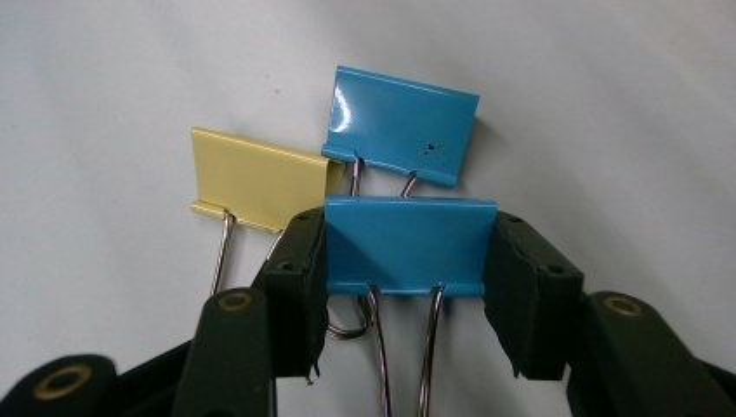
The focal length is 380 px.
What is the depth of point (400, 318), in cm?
10.8
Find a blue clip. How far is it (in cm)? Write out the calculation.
Position in the image: (401, 120)
Opposite edges: (333, 113), (465, 141)
Size in the image = sqrt((465 - 333)**2 + (141 - 113)**2) = 135 px
True size ~ 3.9 cm
Depth = focal length * true size / size in the image = 380 * 3.9 / 135 = 11.0 cm
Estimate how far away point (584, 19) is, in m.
0.127
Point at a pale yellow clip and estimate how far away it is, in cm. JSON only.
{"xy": [264, 181], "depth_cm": 10.6}
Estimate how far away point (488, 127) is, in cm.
12.1
